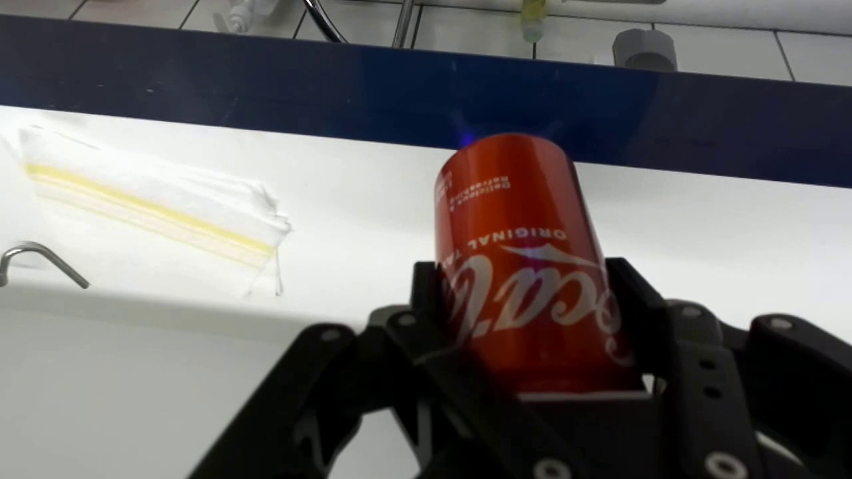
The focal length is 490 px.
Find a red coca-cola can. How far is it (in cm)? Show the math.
Pixel: (520, 267)
Edges: (445, 299), (600, 251)
Size in pixels = sqrt((600 - 445)**2 + (299 - 251)**2) = 162 px
True size ~ 5.0 cm
Depth = focal length * true size / size in pixels = 490 * 5.0 / 162 = 15.1 cm
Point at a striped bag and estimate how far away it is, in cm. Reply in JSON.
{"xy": [154, 207], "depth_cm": 31.2}
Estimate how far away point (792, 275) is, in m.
0.28
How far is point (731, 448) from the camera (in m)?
0.07
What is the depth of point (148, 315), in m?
0.48
